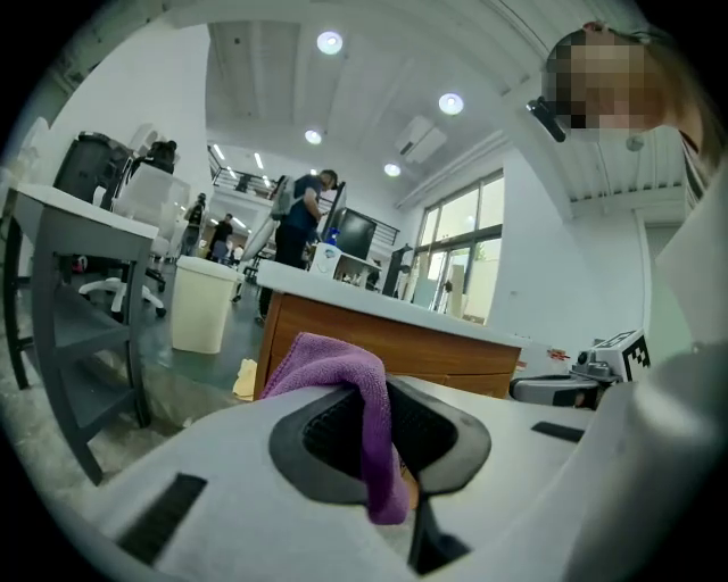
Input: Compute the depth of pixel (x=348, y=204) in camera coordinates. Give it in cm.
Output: Approximately 628.6 centimeters.
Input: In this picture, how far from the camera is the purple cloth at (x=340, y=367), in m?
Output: Approximately 0.093 meters.
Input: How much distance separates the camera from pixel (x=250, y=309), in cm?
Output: Approximately 162.8 centimeters.
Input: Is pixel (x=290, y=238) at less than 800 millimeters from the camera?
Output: No.
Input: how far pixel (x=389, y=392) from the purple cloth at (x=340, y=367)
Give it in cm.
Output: Approximately 3.3 centimeters.
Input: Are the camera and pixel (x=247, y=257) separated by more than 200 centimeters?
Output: No.
